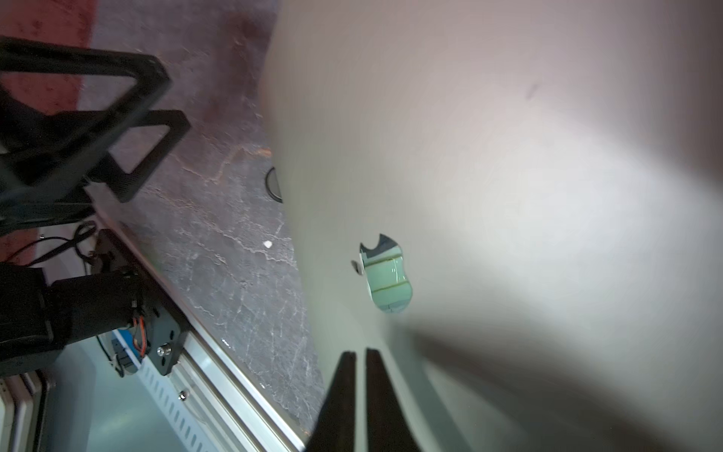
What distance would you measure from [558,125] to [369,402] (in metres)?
0.076

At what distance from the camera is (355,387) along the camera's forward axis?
8.0 cm

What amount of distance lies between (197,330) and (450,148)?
311mm

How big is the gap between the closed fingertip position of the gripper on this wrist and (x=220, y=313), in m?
0.218

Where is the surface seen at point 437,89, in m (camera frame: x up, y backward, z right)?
(0.031, -0.064, 0.020)

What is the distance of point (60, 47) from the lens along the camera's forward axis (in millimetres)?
118

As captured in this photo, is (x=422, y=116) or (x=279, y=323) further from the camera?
(x=279, y=323)

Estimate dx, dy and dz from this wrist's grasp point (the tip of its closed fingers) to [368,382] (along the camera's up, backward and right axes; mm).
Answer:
(5, 19, 3)

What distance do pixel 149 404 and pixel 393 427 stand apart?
39.8 cm

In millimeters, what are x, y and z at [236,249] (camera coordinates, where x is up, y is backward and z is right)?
(-25, -245, -116)

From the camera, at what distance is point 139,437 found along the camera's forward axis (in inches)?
12.70

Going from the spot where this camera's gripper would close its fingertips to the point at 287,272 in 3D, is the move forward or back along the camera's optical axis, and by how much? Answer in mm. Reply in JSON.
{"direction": "forward", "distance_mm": 124}

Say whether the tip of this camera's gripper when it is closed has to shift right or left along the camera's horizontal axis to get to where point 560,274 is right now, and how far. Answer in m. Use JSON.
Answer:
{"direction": "right", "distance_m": 0.042}

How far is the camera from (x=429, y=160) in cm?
6.9

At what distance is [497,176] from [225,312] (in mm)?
274

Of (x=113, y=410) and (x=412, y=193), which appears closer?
(x=412, y=193)

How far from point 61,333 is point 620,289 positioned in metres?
0.386

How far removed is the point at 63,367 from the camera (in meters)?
0.410

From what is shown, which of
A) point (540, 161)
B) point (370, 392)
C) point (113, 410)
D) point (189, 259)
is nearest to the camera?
point (540, 161)

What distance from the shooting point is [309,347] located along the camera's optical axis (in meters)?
0.212

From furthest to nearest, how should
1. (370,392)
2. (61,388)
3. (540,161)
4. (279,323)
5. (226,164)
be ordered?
(61,388) > (226,164) > (279,323) > (370,392) > (540,161)

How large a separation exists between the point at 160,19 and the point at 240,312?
318mm

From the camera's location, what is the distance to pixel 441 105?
0.064 metres

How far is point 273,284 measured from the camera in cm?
22.7

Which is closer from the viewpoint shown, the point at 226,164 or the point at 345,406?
the point at 345,406

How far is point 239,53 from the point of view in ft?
0.775

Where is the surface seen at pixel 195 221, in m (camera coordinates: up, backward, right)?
(0.000, -0.270, -0.173)
